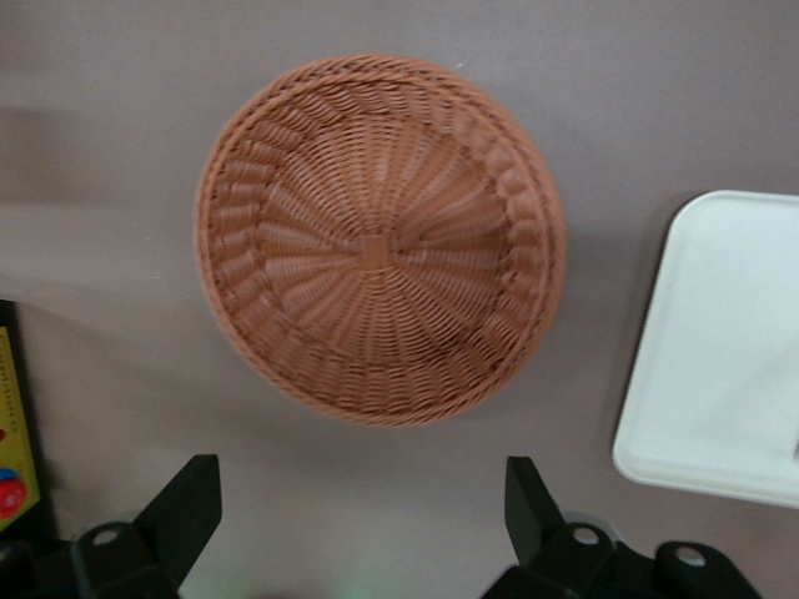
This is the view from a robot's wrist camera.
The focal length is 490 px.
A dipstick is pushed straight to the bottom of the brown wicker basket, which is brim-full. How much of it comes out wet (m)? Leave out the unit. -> 0.046
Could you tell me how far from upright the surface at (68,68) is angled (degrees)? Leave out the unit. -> 90
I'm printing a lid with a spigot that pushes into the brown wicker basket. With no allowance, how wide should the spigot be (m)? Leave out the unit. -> 0.272
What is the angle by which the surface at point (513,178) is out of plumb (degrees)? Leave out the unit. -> 25
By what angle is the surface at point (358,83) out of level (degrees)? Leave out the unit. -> 63
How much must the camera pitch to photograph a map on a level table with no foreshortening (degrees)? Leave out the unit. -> 21
